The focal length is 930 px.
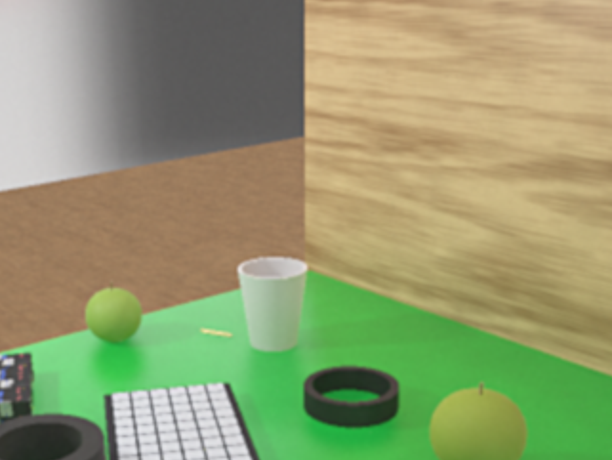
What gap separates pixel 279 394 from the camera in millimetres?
945

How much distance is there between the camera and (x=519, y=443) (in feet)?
2.508

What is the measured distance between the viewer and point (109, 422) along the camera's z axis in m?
0.849

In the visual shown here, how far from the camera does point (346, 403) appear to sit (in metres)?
0.870

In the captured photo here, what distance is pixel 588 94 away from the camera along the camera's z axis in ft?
3.171

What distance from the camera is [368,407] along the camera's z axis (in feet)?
2.853
